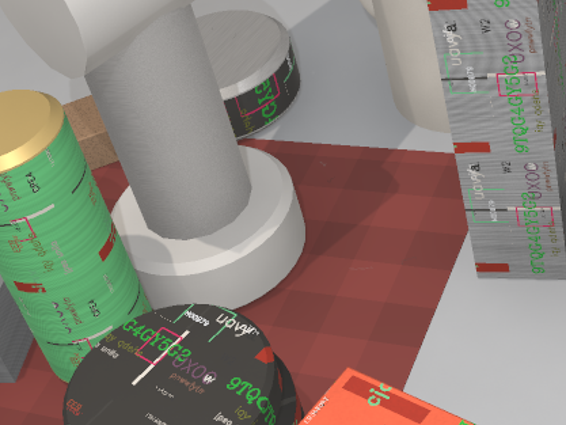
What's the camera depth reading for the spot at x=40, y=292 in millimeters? 506mm
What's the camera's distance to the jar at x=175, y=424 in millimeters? 390mm
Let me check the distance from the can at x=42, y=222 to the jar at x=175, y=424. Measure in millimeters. 128mm
